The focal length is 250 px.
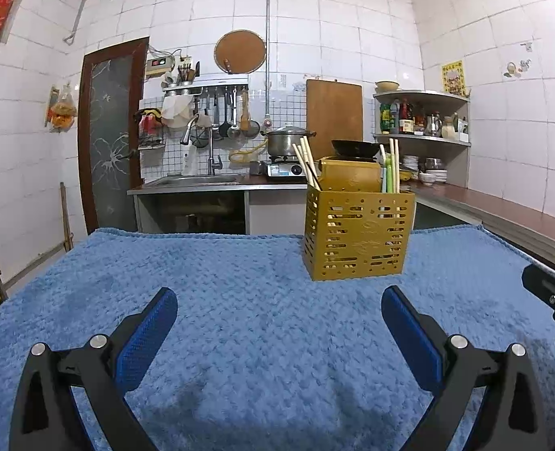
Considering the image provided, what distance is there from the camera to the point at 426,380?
0.194 ft

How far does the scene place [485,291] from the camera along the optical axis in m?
0.280

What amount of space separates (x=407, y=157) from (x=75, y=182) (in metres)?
2.668

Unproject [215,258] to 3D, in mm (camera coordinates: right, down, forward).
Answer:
(-104, 55, 408)

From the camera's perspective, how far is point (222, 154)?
1.607 metres

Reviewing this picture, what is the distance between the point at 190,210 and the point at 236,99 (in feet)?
2.667

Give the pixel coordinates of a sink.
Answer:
[197, 180]

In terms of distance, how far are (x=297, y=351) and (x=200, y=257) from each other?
25.0 centimetres

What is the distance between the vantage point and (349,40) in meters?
1.478

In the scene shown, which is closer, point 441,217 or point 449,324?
point 449,324

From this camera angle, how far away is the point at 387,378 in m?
0.173

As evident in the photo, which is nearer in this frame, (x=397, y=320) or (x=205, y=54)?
(x=397, y=320)

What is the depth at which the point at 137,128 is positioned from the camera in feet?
4.972

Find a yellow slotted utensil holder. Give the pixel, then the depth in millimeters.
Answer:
(358, 235), 332 millimeters

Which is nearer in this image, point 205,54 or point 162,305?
point 162,305

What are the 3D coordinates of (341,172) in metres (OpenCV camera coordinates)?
(0.100, -0.083, 0.378)

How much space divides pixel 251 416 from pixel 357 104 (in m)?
1.894

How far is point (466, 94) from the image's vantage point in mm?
1187

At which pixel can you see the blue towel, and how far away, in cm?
(237,285), 32.9 cm

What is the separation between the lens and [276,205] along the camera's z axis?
4.127 ft
